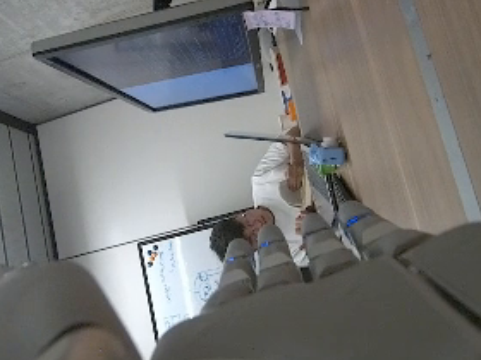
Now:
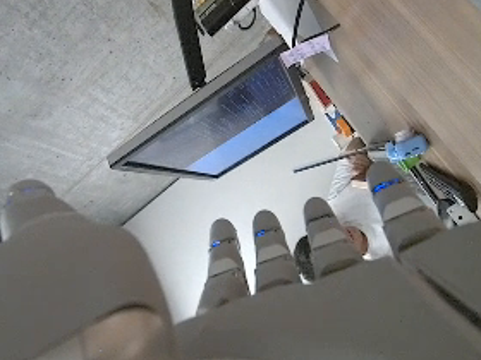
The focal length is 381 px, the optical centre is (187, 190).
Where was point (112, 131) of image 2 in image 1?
[65, 16]
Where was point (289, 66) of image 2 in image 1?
[251, 28]
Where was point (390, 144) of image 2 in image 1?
[315, 146]
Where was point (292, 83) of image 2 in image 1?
[250, 47]
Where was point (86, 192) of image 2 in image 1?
[19, 71]
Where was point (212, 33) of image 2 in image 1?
out of view
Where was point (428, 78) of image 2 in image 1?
[359, 99]
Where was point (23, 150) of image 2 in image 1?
out of view
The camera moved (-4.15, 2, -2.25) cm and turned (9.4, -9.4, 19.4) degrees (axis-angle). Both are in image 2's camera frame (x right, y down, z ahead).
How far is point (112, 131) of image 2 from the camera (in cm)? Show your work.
Same point in image 1: (65, 16)
Lens distortion: small, but non-square pixels can throw off triangulation
Depth by eye ≈ 178.5 cm
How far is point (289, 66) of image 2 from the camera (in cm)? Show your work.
Same point in image 1: (251, 28)
Lens distortion: small, but non-square pixels can throw off triangulation
Depth by eye ≈ 67.8 cm
